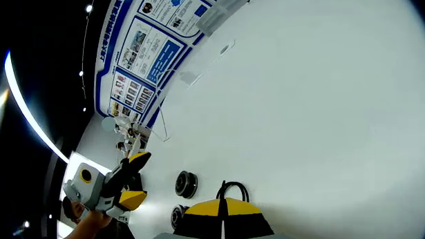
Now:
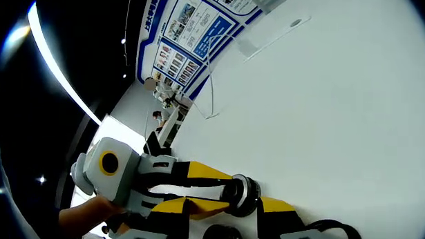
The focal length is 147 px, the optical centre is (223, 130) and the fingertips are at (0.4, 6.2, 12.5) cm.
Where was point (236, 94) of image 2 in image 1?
[182, 119]
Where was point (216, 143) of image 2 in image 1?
[172, 158]
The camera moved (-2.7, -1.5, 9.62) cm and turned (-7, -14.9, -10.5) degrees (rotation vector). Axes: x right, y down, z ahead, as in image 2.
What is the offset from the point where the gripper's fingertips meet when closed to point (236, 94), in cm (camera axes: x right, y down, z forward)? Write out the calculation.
Same point in image 1: (182, 119)
Lens distortion: too large to triangulate
Depth by eye ≈ 32.7 cm
Right of the camera ≈ 3.0 cm
Down from the camera ≈ -8.3 cm
Offset = (right, down, depth) − fingertips = (3.0, -8.3, 32.7) − (0.4, 6.2, 12.5) = (2.6, -14.5, 20.2) cm
If I closed now, would that point be between the fingertips? no
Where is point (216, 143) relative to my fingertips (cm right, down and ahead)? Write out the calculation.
Same point in image 1: (172, 158)
Lens distortion: too large to triangulate
Depth by eye ≈ 27.2 cm
Right of the camera = (x − centre x) × depth / focal length = (216 − 223) × 27.2 / 147 = -1.3 cm
Down from the camera = (y − centre y) × depth / focal length = (143 − 130) × 27.2 / 147 = 2.4 cm
Offset = (right, down, depth) − fingertips = (-1.3, 2.4, 27.2) − (0.4, 6.2, 12.5) = (-1.7, -3.8, 14.7) cm
If I closed now, would that point be between the fingertips? no
